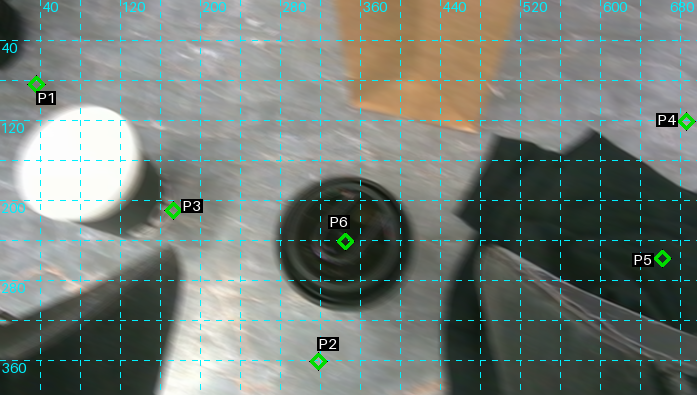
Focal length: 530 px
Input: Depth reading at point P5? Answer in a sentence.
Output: It's about 368 millimeters away.
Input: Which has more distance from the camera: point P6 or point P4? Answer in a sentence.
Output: Point P4 is the farther one.
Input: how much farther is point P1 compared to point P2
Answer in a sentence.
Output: That's about 100 millimeters.
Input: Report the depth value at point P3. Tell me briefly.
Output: About 473 millimeters from the camera.
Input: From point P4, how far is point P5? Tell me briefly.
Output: Close to 177 millimeters.
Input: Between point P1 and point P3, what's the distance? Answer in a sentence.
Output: That's roughly 209 millimeters.
